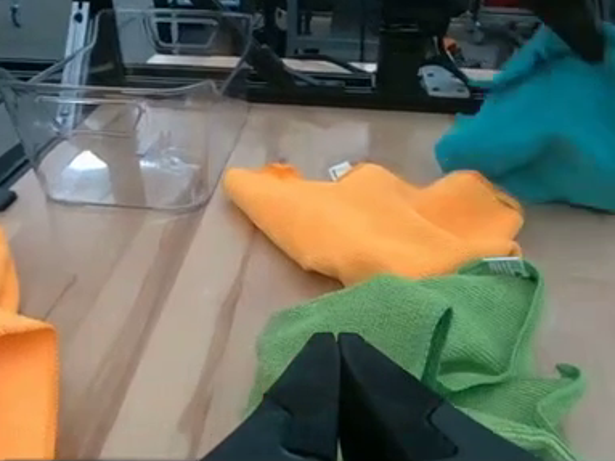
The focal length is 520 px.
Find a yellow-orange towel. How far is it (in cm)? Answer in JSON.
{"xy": [360, 227], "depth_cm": 35.9}
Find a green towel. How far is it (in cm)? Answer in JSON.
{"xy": [403, 318], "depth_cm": 20.5}
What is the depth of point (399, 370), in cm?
8.6
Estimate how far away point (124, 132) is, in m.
0.392
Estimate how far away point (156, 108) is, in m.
0.381
